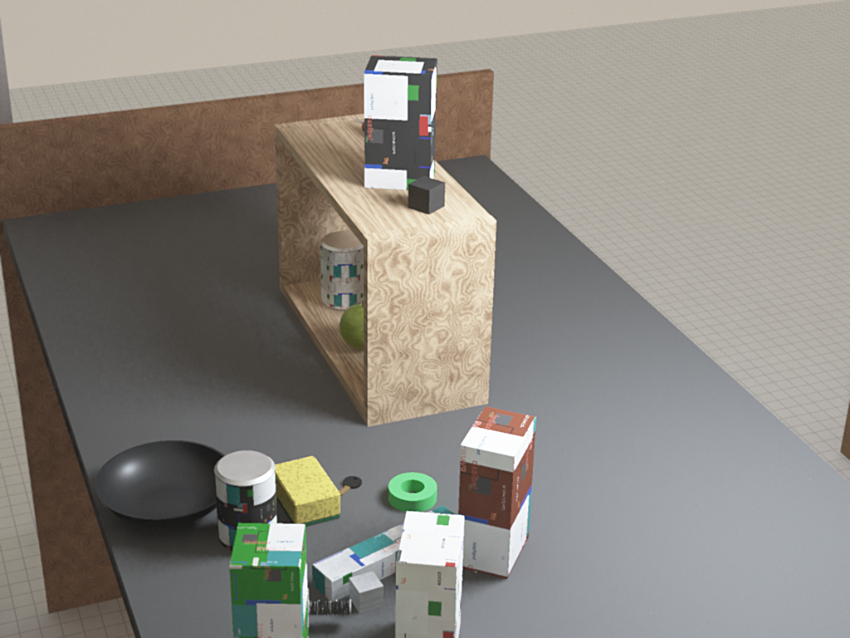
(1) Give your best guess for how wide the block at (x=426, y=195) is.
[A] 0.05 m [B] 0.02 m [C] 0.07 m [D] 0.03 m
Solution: A
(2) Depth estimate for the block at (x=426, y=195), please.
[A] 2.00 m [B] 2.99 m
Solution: A
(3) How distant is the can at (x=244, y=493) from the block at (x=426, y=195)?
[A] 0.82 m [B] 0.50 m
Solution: B
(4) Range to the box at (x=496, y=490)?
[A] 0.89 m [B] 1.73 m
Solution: B
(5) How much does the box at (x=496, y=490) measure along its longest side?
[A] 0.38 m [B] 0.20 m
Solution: B
